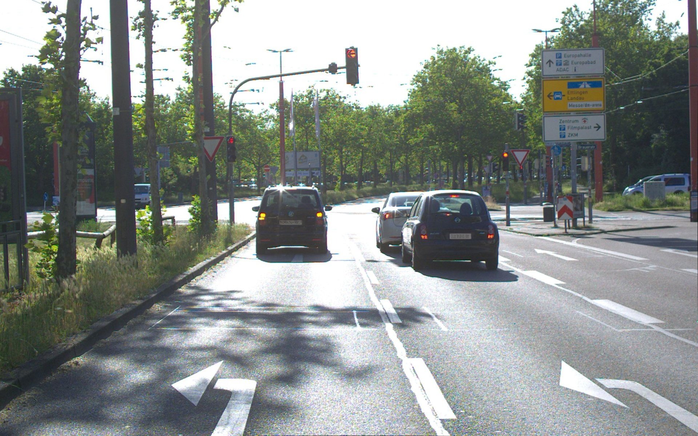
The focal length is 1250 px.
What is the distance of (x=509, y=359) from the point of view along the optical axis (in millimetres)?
11721

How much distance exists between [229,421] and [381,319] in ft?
22.1

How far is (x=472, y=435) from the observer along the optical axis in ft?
26.1

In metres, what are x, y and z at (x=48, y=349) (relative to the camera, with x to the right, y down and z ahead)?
(-2.53, 1.15, 10.54)

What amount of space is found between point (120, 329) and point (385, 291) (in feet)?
22.2

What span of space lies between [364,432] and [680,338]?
6258mm

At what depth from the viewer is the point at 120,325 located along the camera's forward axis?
13058 millimetres

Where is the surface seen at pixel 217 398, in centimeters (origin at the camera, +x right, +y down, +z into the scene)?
(-97, 139, 940)

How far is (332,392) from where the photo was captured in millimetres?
9622

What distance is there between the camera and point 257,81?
129 feet

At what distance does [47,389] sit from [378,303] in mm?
8068

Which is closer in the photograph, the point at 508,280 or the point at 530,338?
the point at 530,338

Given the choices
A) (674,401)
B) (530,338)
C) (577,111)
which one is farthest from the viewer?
(577,111)

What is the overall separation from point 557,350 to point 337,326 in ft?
10.3

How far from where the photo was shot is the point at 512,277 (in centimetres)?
2234

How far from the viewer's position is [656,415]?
8636 millimetres

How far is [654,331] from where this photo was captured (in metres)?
14.0

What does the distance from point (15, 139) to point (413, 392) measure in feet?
27.0

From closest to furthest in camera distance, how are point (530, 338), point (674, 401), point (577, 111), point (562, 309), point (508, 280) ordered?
point (674, 401) → point (530, 338) → point (562, 309) → point (508, 280) → point (577, 111)

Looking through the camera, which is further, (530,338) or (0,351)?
(530,338)

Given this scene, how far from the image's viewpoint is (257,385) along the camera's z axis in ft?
32.5

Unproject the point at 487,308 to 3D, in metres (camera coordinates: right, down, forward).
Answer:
(1.86, 1.25, 16.45)

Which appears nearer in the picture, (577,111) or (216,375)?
(216,375)
